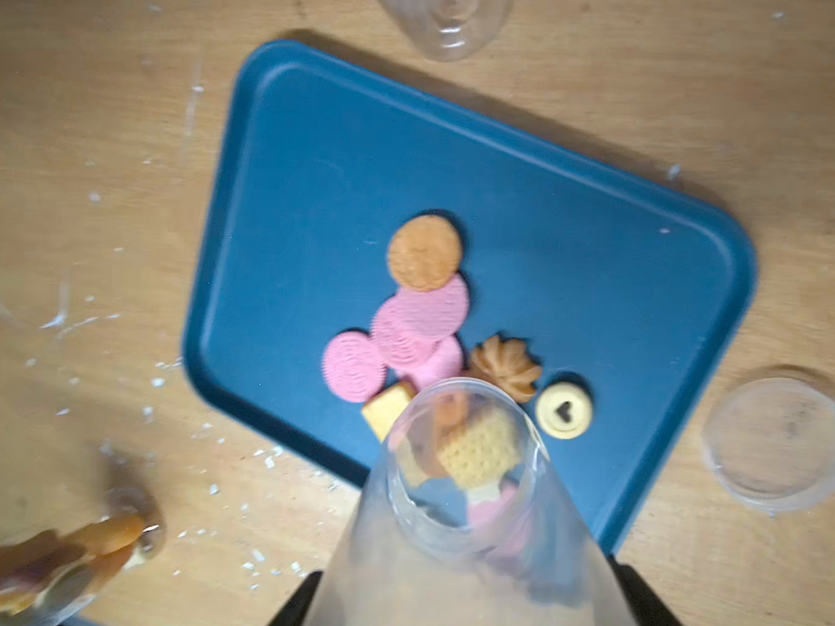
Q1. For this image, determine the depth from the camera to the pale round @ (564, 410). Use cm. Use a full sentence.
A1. From where the picture was taken, the pale round @ (564, 410) is about 23.4 cm away.

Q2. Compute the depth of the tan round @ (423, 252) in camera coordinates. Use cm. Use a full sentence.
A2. The tan round @ (423, 252) is at a depth of 23.5 cm.

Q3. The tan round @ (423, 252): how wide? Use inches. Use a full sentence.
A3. The true width of the tan round @ (423, 252) is 1.7 in.

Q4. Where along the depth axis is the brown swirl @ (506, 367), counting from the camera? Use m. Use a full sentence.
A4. From where the picture was taken, the brown swirl @ (506, 367) is about 0.234 m away.

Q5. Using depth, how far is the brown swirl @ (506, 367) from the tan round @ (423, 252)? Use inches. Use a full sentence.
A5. The brown swirl @ (506, 367) and the tan round @ (423, 252) sit about 3.0 in from each other.

